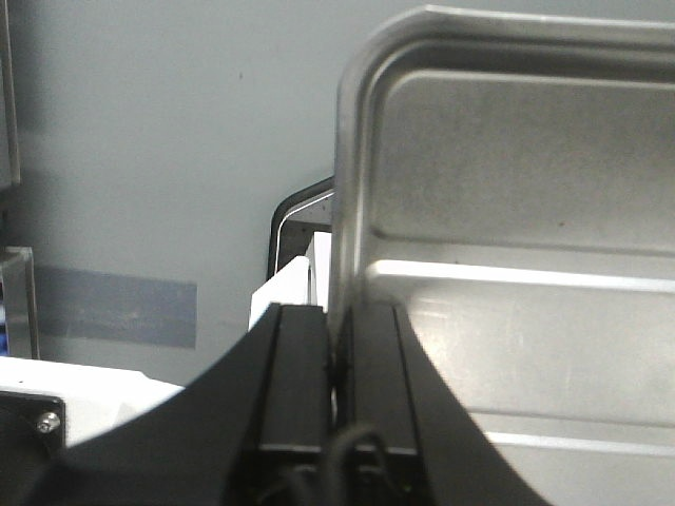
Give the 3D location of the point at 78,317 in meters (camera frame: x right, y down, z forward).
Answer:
(-0.529, 0.191, 1.129)

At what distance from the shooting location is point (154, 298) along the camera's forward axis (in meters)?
1.026

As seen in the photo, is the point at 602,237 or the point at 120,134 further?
the point at 120,134

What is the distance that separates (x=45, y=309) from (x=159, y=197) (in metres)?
0.472

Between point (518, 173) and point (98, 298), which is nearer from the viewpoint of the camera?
point (518, 173)

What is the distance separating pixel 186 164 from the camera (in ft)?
3.100

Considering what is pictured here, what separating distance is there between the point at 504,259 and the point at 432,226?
0.018 metres

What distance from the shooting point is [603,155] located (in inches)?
4.53

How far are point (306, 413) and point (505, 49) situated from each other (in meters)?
0.088

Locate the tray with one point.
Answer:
[505, 211]

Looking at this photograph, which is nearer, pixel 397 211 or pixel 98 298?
pixel 397 211

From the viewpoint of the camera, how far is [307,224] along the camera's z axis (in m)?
1.019

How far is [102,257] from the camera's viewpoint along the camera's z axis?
1.024 metres

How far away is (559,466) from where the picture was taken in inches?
6.17

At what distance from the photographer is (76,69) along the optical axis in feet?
3.083

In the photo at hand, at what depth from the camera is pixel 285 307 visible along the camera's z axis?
0.119m

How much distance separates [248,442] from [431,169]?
0.071 meters

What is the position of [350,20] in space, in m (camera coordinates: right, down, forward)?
(0.051, -0.402, 1.007)
